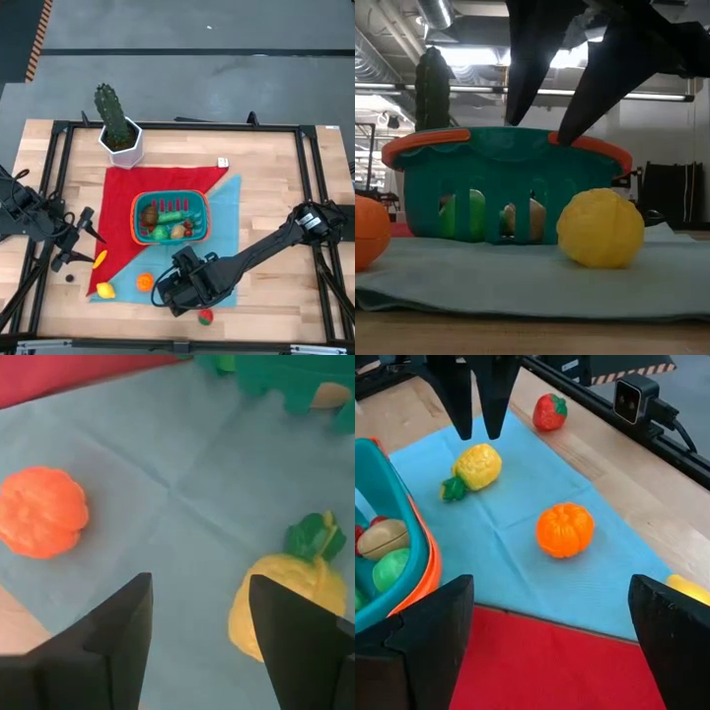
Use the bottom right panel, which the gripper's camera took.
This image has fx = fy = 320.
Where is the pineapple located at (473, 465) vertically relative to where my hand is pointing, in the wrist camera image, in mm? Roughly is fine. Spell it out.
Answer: up eight millimetres
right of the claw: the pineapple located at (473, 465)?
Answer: nope
